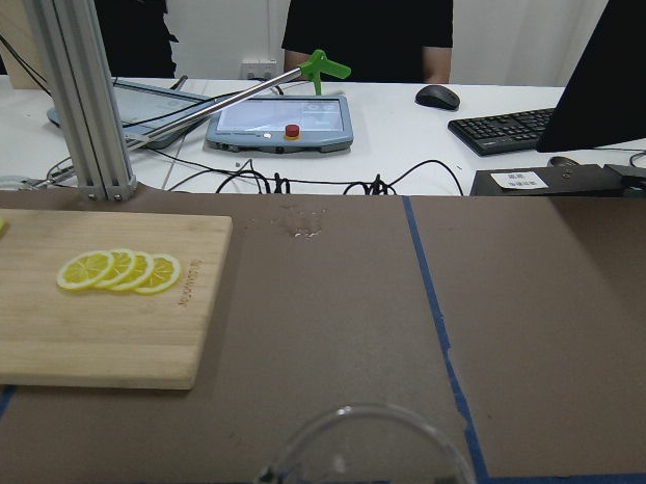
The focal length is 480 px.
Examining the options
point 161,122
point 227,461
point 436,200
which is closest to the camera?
point 227,461

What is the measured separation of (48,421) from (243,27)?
7.427 feet

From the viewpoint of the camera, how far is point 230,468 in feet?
1.221

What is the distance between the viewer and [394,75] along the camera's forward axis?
1.422m

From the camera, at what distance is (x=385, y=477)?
12.70 inches

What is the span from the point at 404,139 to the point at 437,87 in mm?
243

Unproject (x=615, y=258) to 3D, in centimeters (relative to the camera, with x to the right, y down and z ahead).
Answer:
(35.8, 2.0, 58.8)

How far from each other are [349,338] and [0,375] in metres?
0.311

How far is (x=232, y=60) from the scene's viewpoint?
2415 millimetres

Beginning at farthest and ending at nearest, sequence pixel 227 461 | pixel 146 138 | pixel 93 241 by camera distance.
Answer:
pixel 146 138, pixel 93 241, pixel 227 461

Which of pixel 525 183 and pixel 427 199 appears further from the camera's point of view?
pixel 525 183

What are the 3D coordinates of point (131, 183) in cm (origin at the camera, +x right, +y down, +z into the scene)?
(-24.9, -7.6, 62.5)

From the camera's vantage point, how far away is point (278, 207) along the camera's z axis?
2.108 ft

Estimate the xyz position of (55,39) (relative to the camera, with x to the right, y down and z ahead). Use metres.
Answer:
(-0.281, -0.213, 0.503)

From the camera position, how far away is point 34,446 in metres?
0.379

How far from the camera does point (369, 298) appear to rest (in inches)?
20.49

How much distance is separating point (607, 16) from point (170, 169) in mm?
718

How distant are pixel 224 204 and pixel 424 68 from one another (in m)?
0.989

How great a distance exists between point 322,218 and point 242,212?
10.5 centimetres

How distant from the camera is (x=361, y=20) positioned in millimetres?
1348

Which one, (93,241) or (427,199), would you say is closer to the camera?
(93,241)

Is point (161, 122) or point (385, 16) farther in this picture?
point (385, 16)

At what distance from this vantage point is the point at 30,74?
3.724 ft
